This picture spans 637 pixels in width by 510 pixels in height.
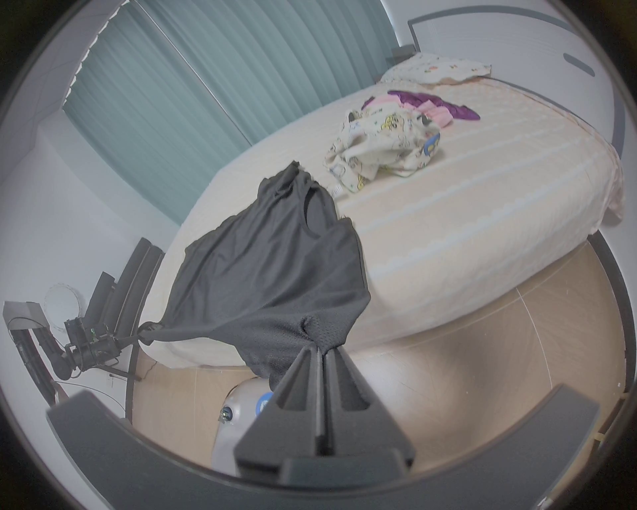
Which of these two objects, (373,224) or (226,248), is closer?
(373,224)

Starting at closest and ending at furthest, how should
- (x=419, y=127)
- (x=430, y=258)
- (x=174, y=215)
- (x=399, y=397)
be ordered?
1. (x=430, y=258)
2. (x=419, y=127)
3. (x=399, y=397)
4. (x=174, y=215)

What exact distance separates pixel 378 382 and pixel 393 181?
56.2 centimetres

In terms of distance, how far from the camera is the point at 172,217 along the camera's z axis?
1993 mm

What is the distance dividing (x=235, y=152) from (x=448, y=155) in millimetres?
1885

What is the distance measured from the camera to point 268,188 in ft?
1.510

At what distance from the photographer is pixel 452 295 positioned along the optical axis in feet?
0.665

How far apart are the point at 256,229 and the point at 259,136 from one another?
5.179 ft

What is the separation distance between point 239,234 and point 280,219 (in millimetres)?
135

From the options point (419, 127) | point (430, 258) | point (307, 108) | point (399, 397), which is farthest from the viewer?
point (307, 108)

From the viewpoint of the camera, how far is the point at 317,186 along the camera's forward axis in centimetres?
36.3

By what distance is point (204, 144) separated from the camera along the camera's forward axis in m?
1.383

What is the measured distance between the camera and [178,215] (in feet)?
6.521

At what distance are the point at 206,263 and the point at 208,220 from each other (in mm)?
323

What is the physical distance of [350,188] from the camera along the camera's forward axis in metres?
0.320

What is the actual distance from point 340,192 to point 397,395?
587 mm

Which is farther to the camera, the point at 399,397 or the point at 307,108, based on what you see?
the point at 307,108

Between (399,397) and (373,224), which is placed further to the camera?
(399,397)

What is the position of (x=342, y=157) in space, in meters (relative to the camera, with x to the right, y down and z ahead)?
(0.047, -0.191, 0.305)

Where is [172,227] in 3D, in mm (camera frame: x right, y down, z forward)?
(-2082, -394, 1972)

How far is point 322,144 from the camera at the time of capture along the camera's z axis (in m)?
0.532

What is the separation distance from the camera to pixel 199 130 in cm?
126.1

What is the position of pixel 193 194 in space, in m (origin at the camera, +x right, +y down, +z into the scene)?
(-1.582, -0.767, 1.803)
